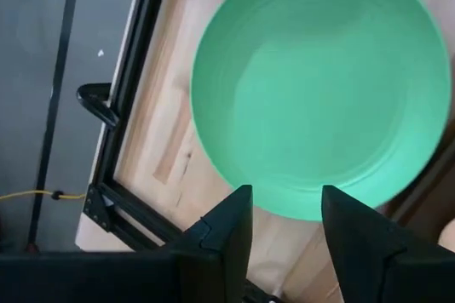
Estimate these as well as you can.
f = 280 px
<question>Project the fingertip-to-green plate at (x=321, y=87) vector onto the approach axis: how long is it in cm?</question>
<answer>20.2 cm</answer>
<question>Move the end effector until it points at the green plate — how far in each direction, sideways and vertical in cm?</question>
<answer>4.8 cm right, 2.0 cm up</answer>
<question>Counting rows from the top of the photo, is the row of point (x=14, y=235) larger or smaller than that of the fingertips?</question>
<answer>larger</answer>
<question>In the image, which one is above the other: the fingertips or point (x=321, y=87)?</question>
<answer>point (x=321, y=87)</answer>
